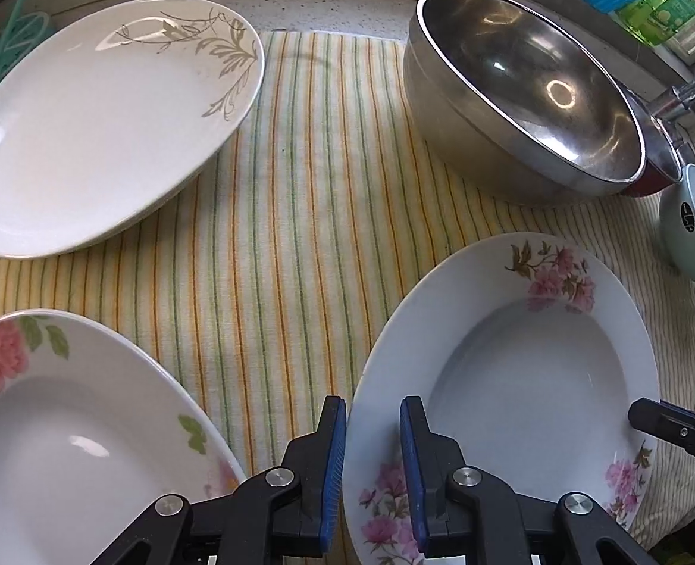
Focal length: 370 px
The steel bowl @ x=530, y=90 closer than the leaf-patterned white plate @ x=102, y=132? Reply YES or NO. NO
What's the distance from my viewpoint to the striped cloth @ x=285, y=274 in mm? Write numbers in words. One hundred fifty-four millimetres
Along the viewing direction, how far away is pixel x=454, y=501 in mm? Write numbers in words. Sixty-eight millimetres
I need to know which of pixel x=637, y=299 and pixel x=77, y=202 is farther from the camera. Pixel x=637, y=299
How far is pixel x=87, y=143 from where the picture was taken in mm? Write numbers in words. One hundred fifty millimetres
